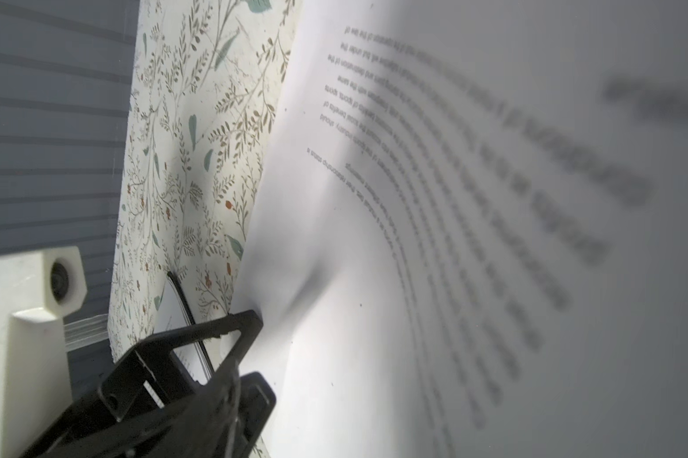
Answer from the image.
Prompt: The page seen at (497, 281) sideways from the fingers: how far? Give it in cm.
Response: Maybe 6.2 centimeters to the right.

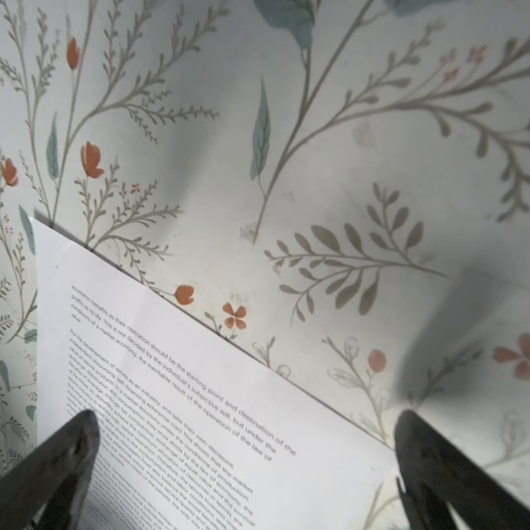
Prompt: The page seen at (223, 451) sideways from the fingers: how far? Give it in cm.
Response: Maybe 1.1 centimeters to the left.

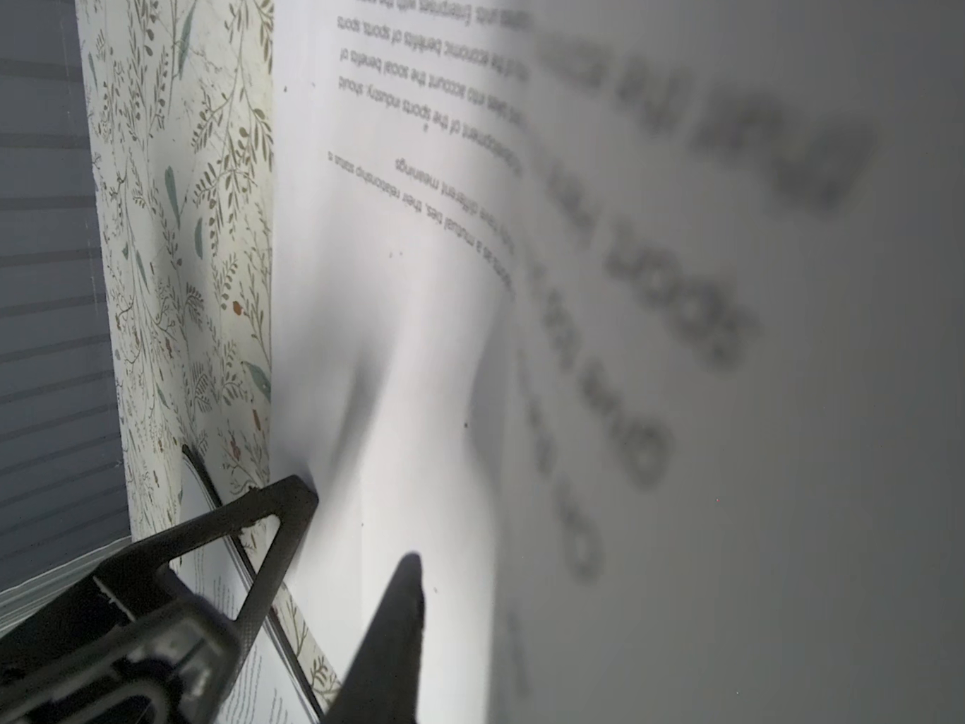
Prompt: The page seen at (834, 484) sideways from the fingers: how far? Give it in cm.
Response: Maybe 4.8 centimeters to the right.

